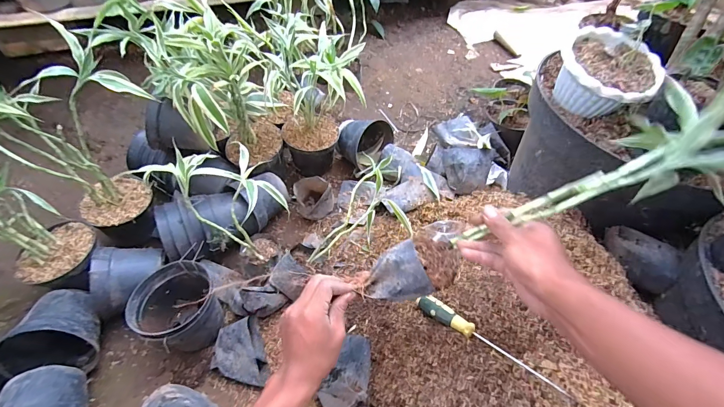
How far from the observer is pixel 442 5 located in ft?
4.85

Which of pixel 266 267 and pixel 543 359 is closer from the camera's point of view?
pixel 543 359

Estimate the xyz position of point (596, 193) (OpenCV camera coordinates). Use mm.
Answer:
(253, -11, 372)

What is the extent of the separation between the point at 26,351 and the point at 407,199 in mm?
706

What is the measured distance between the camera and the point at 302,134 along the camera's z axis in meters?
0.79

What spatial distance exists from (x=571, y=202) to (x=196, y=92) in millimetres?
572

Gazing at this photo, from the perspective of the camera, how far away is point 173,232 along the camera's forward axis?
640mm

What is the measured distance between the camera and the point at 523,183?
68.6 cm

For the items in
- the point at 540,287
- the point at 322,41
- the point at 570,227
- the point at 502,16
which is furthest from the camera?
the point at 502,16

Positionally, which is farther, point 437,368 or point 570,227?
point 570,227

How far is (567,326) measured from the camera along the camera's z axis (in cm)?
31.4

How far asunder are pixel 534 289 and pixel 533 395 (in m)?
0.20

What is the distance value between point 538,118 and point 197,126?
595mm

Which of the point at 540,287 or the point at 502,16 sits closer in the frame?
the point at 540,287

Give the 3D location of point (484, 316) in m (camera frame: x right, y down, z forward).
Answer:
(0.187, 0.173, 0.527)

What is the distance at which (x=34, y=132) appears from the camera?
571mm

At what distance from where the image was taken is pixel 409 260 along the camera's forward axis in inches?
16.95

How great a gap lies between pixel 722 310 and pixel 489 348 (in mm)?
266

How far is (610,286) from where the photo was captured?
1.668ft

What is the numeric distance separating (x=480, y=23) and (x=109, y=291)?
4.799 ft

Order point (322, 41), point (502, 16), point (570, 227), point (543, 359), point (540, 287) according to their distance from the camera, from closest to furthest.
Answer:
point (540, 287) < point (543, 359) < point (570, 227) < point (322, 41) < point (502, 16)

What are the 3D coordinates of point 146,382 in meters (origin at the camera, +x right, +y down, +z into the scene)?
(-0.361, 0.299, 0.575)

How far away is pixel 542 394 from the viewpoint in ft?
1.45
